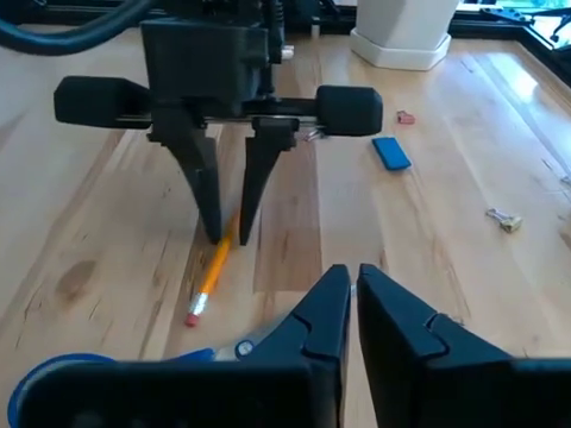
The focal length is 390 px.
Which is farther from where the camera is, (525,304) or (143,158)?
(143,158)

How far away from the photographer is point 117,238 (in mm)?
274

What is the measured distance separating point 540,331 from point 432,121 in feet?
0.777

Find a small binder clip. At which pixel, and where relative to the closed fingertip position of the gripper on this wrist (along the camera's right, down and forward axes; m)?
[504,218], offset (0.147, -0.016, 0.173)

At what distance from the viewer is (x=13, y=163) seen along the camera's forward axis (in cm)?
33.6

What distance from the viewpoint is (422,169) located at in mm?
329

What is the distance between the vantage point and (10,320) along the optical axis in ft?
0.753

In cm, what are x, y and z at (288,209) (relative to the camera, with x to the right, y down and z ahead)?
(0.3, -0.3, 29.2)

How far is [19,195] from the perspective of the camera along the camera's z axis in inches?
12.10

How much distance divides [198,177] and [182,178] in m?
0.090

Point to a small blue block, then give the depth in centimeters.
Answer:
[390,152], 33.7 centimeters

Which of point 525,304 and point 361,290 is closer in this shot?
point 361,290

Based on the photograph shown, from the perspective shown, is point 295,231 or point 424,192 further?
point 424,192

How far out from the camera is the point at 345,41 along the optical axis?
54.4 centimetres

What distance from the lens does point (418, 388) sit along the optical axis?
6.0 cm

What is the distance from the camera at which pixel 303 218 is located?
28.6 cm

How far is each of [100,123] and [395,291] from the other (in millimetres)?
205

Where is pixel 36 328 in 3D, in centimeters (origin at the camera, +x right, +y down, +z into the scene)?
(-13.7, 6.3, 22.5)

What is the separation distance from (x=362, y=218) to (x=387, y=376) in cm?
21.4
